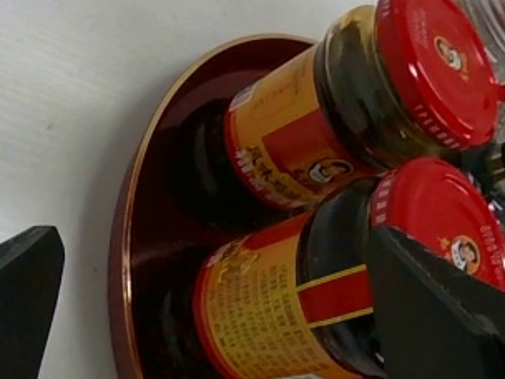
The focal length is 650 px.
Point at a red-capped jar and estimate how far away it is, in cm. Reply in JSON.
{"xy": [397, 85], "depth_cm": 21.5}
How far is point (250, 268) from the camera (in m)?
0.218
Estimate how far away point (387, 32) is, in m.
0.217
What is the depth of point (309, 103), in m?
0.243
